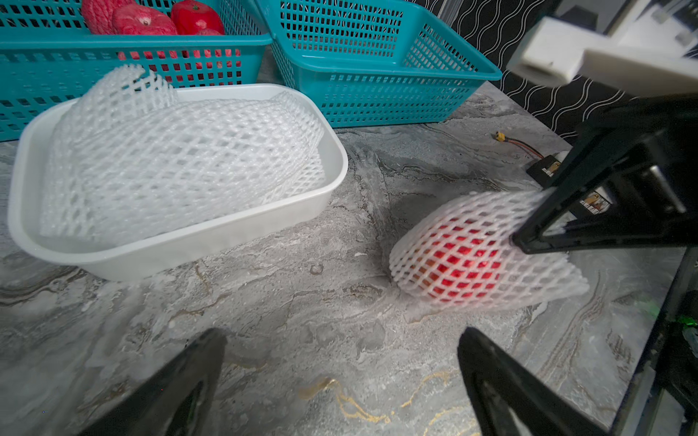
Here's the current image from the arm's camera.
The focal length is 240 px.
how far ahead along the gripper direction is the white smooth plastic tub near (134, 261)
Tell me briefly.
Estimated 73 millimeters.

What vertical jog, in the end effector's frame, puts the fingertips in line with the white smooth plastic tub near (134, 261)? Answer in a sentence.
Move 20 millimeters down.

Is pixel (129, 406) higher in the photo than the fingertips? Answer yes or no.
No.

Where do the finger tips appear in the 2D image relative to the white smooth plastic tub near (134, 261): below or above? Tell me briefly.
The finger tips appear below the white smooth plastic tub near (134, 261) in the 2D image.

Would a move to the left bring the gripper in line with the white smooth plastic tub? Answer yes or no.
Yes

